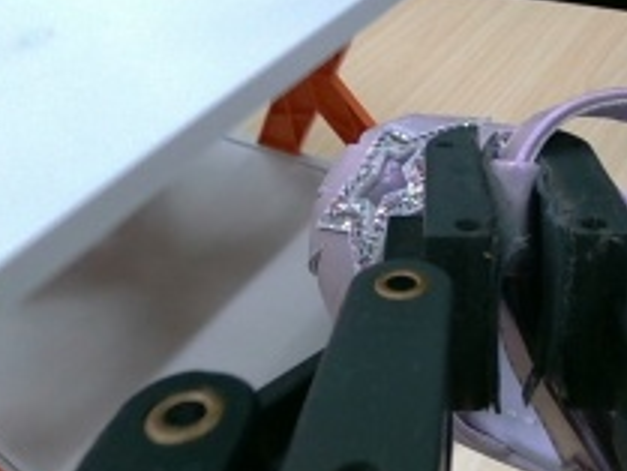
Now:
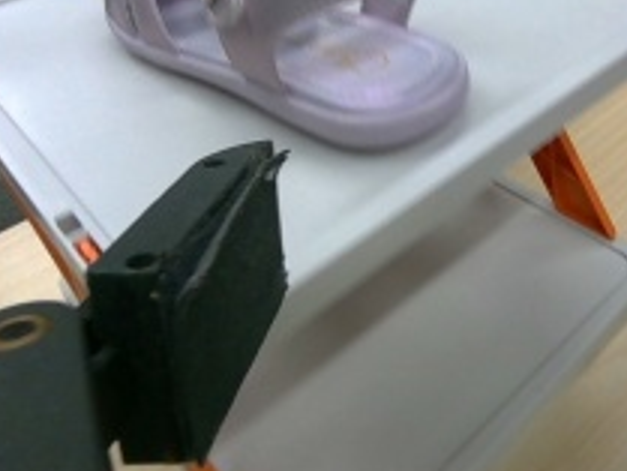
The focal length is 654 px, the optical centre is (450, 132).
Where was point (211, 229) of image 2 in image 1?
on the gripper
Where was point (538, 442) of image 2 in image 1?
hidden
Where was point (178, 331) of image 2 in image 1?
on the gripper
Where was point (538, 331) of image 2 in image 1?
hidden
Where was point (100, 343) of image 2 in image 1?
on the gripper
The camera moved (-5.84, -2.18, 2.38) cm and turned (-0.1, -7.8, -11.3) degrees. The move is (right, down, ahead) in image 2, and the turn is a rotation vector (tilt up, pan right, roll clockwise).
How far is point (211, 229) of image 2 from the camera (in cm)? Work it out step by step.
Same point in image 1: it moves with the camera, so can't triangulate
Estimated depth ≈ 7.6 cm
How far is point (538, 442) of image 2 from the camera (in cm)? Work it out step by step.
Same point in image 1: hidden, so can't triangulate
Estimated depth ≈ 28.8 cm
